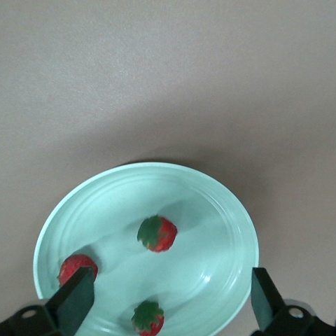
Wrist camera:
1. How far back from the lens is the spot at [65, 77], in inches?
8.8 in
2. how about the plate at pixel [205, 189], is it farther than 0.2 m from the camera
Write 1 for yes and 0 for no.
1
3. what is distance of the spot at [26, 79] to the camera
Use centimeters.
22.2 cm
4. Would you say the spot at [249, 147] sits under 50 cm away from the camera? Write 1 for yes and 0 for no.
1
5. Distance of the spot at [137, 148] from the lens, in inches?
9.5 in
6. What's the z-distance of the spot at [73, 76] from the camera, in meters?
0.224 m
